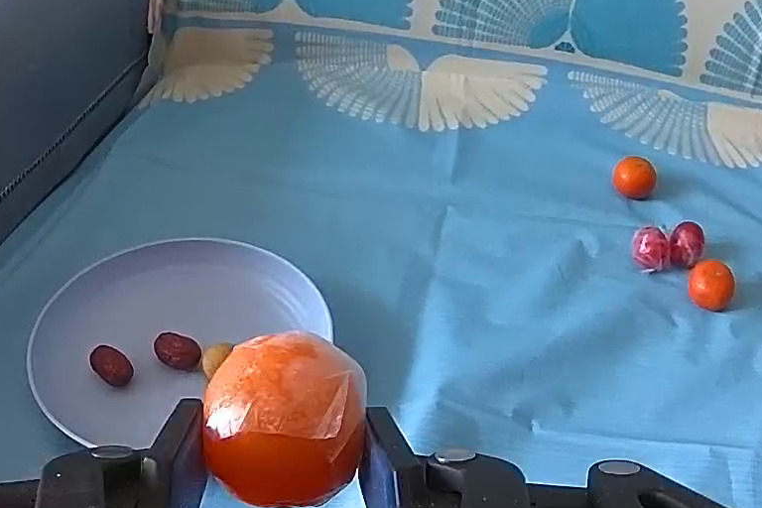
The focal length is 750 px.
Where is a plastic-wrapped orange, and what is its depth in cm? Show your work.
Position in the image: (283, 404)
Edge pixels: (204, 417), (363, 421)
Span in pixels = √((363 - 204)² + (421 - 417)²) = 159 px
True span ≈ 2.8 cm
Distance = focal length · true span / span in pixels = 750 · 2.8 / 159 = 13.2 cm
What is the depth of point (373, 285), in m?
0.54
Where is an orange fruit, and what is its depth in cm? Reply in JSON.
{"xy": [707, 278], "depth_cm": 47.6}
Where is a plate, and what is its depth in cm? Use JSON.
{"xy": [217, 292], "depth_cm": 52.2}
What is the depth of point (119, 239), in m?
0.58
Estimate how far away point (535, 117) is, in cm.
69.1
